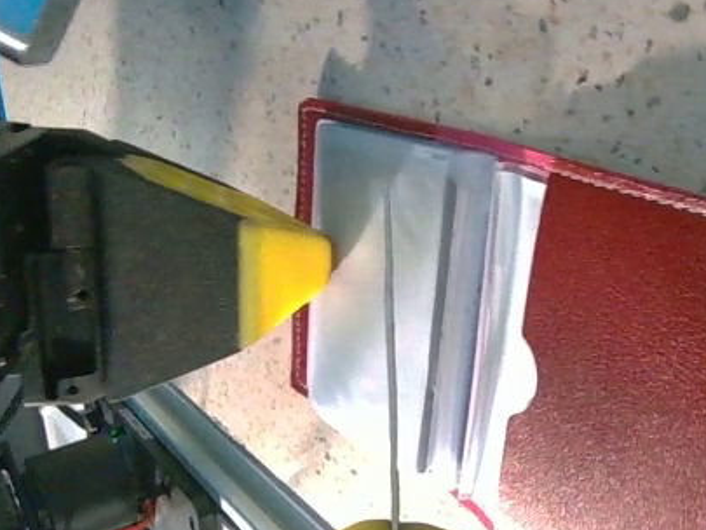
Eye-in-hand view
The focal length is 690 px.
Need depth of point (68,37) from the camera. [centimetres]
40.3 cm.
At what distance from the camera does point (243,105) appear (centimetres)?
25.7 cm.
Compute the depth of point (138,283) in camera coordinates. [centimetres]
17.1 cm.
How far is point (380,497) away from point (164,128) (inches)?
7.5 in.
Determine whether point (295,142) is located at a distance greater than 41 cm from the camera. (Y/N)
N.
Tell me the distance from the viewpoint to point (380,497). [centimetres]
23.5 cm.
